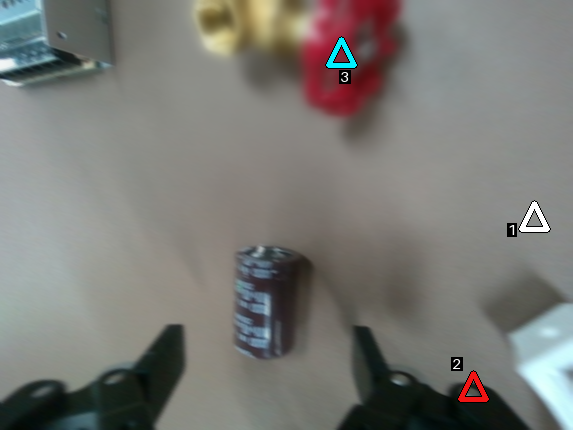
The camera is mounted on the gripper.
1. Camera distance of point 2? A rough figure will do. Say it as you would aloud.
ten centimetres
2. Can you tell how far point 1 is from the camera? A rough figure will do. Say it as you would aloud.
thirteen centimetres
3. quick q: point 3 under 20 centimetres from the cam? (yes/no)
yes
